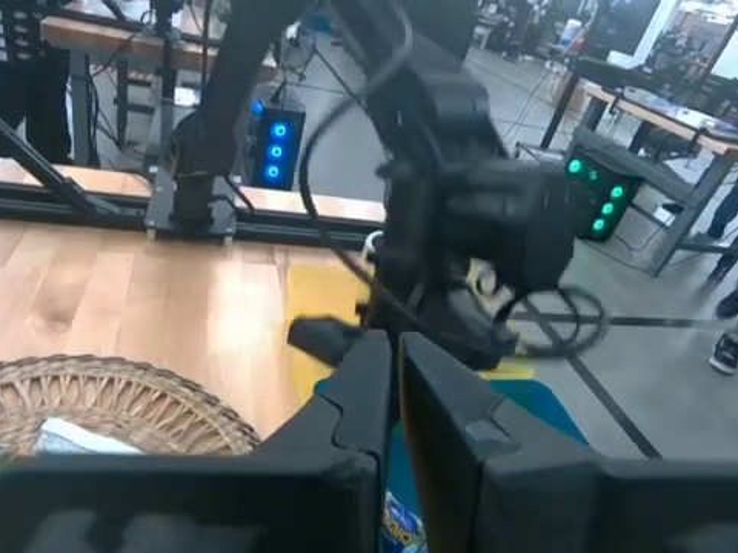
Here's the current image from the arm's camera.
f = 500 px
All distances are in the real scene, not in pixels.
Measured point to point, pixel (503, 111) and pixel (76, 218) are 5.2 m apart.
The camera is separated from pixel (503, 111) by 5.3 m.
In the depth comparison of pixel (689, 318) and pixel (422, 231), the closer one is pixel (422, 231).
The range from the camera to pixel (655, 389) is 2.2 m.
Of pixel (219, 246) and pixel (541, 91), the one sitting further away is pixel (541, 91).
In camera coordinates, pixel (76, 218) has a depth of 0.7 m.
